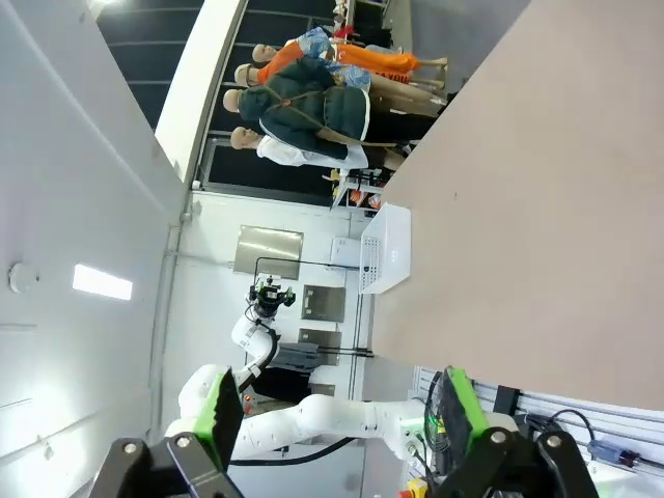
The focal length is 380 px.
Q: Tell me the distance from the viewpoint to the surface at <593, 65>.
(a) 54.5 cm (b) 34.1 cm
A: (b) 34.1 cm
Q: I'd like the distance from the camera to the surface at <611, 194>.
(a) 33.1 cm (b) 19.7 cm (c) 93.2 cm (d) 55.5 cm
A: (a) 33.1 cm
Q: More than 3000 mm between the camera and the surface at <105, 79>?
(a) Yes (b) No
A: (b) No
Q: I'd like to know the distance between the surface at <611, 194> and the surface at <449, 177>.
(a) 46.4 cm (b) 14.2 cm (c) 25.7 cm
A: (a) 46.4 cm
